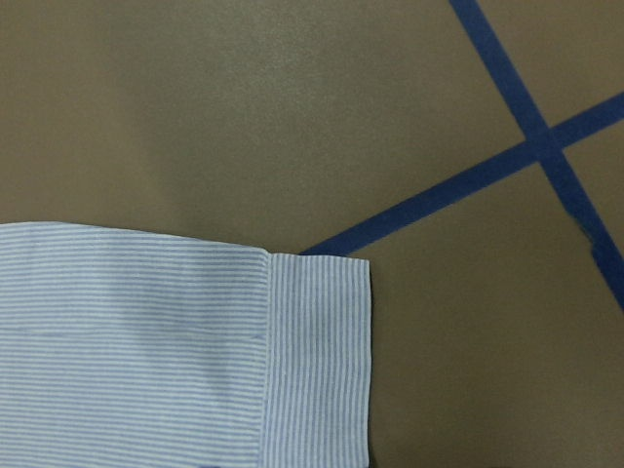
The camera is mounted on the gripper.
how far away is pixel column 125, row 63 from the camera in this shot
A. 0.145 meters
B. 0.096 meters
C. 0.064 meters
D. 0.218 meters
D.
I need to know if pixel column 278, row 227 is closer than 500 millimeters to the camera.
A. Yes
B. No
A.
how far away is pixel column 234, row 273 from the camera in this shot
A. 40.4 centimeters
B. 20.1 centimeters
B.
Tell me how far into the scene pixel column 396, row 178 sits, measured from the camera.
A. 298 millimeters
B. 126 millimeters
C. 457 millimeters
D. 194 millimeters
D.
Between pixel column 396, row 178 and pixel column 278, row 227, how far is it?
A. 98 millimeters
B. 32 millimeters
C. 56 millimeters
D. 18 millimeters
C.
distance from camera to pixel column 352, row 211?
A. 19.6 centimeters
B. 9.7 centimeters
A.
